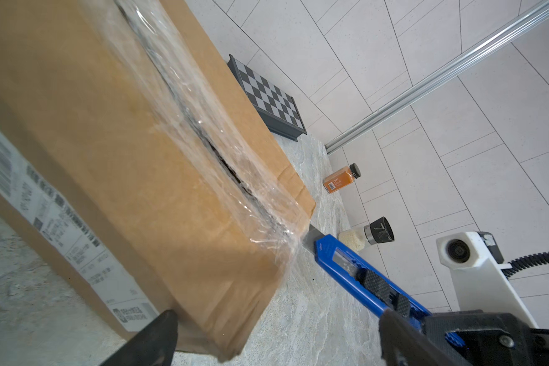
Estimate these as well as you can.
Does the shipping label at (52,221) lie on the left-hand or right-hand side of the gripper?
Left

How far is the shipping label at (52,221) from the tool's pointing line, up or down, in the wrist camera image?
Up: 3.4 cm

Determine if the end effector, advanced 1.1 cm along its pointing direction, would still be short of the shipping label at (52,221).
Yep

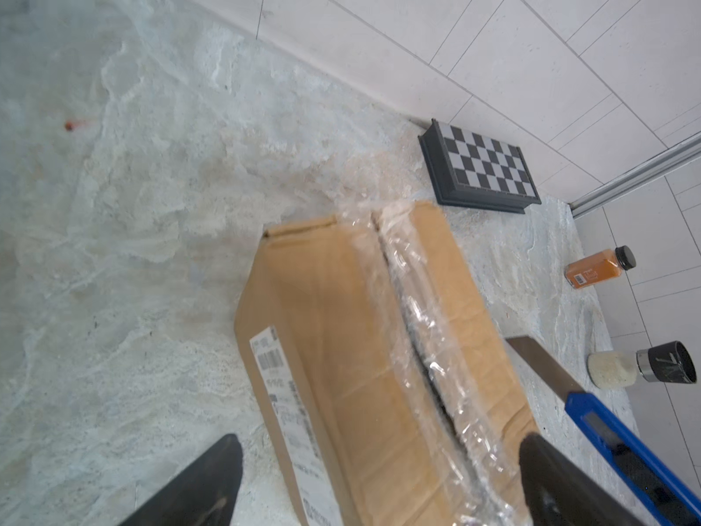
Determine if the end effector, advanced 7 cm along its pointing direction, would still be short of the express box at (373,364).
Nope

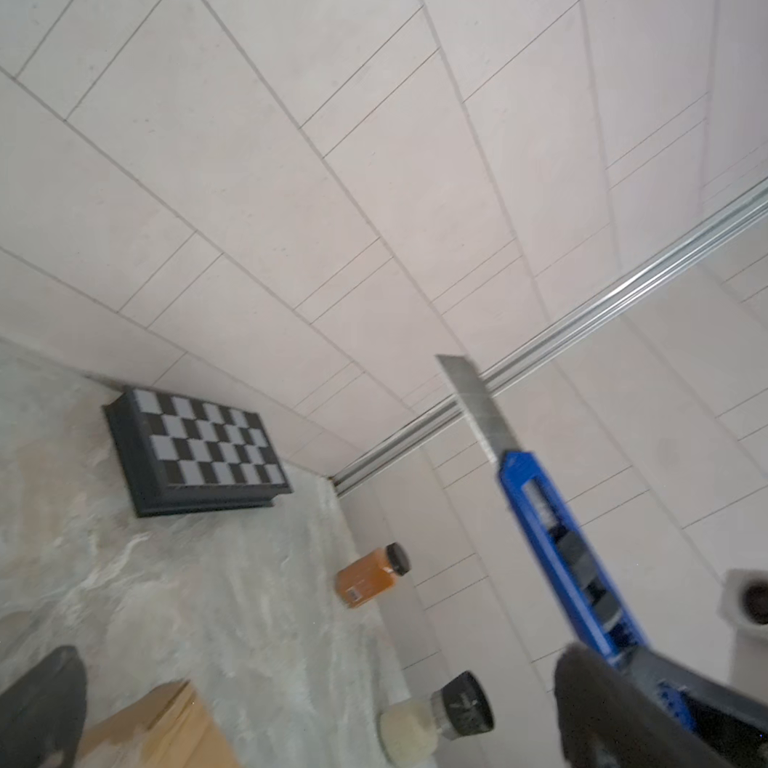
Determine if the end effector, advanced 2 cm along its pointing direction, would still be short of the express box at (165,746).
Yep

